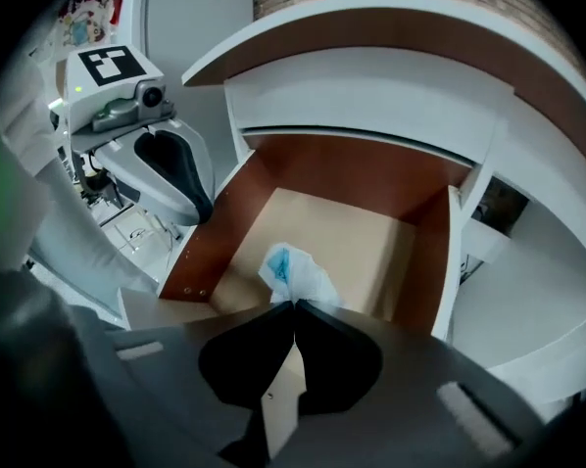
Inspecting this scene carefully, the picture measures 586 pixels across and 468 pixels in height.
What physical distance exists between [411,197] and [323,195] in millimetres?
139

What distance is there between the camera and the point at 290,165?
225mm

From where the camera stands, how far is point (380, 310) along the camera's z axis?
167mm

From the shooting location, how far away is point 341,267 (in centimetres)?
20.6

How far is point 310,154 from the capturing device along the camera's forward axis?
0.183m

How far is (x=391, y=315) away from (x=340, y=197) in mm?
194

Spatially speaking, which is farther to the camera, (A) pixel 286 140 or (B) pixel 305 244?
(B) pixel 305 244

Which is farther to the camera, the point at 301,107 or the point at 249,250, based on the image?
the point at 249,250

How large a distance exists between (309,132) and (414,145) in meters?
0.113

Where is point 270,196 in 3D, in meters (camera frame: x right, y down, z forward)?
(-0.046, -0.078, 0.299)

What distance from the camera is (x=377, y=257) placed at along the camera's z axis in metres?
0.196

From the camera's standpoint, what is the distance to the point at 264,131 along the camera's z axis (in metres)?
0.180

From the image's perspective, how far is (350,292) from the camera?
189 mm

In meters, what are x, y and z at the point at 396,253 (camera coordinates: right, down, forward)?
(0.151, 0.029, 0.189)

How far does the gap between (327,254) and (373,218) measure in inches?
3.75

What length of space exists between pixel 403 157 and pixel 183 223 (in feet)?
0.683

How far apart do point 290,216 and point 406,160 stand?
195 mm

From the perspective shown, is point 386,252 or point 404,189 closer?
point 404,189

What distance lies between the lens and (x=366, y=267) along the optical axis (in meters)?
0.196

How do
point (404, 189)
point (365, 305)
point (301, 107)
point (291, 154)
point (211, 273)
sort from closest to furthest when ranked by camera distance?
point (301, 107), point (404, 189), point (365, 305), point (291, 154), point (211, 273)

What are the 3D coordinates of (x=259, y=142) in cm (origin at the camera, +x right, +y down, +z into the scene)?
(-5.3, -14.1, 20.4)

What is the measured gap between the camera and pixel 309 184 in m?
0.246

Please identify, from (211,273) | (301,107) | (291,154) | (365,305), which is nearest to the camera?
(301,107)
